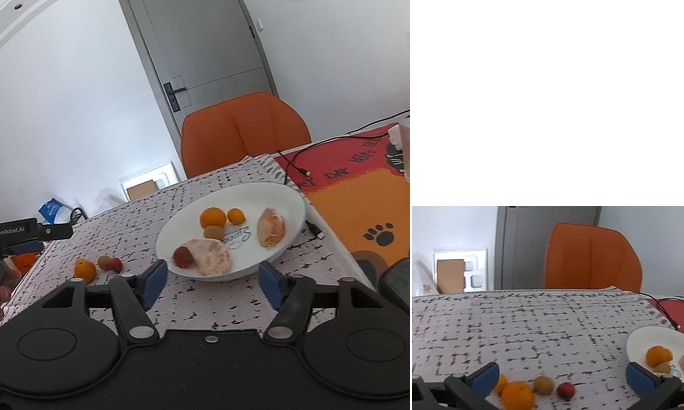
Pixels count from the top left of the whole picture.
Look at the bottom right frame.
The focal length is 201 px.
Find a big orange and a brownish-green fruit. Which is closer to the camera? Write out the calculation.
Big orange: at (517, 396), depth ≈ 21.1 cm
Brownish-green fruit: at (543, 385), depth ≈ 24.8 cm
Comparison: 21.1 < 24.8
Closer: big orange
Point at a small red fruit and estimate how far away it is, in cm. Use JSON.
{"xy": [566, 390], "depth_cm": 24.5}
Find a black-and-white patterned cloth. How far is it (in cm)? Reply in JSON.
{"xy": [517, 331], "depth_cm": 35.6}
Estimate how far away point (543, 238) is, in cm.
161.8
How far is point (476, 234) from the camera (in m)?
1.42
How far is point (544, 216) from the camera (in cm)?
151.2
